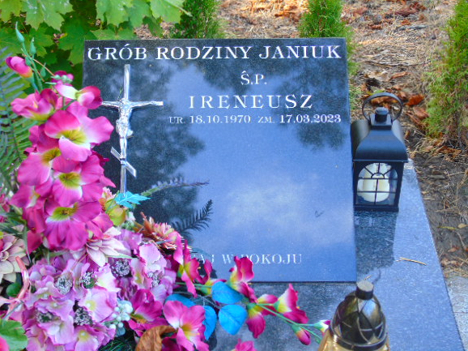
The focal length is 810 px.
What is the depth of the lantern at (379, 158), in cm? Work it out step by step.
Edges: (377, 92), (382, 211)
True span ≈ 27.1 cm
Span in pixels = √((382 - 377)² + (211 - 92)²) = 119 px
Distance = focal length · true span / span in pixels = 810 · 27.1 / 119 = 184.5 cm
